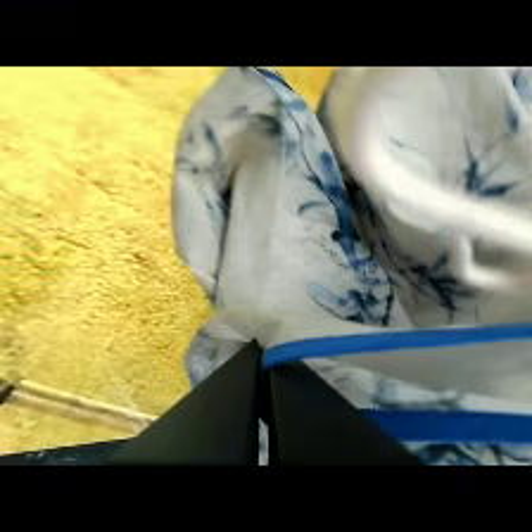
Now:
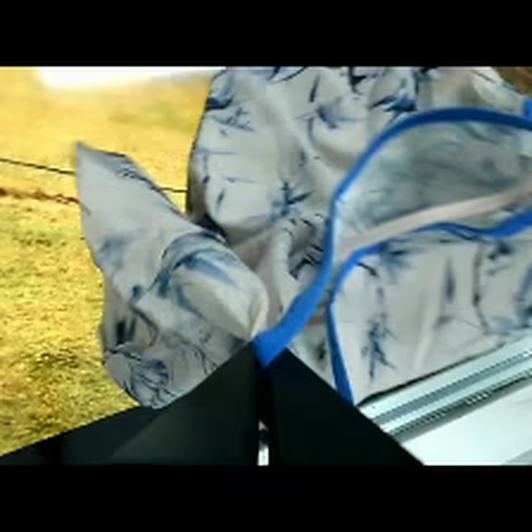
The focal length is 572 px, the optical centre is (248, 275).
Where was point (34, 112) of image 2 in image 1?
out of view
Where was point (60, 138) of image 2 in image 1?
out of view
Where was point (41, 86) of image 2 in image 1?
out of view
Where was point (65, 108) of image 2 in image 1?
out of view
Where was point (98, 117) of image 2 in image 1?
out of view
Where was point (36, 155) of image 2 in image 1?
out of view
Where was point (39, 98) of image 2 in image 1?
out of view
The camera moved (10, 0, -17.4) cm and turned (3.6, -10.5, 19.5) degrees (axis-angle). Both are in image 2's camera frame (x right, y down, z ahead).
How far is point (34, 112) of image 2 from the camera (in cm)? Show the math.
Match in image 1: out of view, so can't triangulate
Depth ≈ 39.7 cm
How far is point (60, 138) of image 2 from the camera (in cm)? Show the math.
Match in image 1: out of view, so can't triangulate
Depth ≈ 40.2 cm
